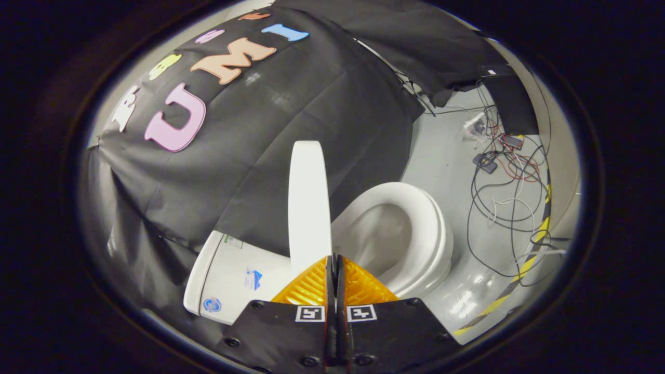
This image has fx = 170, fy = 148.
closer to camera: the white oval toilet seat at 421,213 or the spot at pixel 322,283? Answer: spot at pixel 322,283
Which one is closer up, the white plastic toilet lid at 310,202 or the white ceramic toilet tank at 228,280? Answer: white plastic toilet lid
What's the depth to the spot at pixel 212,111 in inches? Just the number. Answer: 17.7
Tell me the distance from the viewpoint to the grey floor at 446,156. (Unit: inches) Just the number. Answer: 29.1
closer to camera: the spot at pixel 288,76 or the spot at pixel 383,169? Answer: spot at pixel 288,76
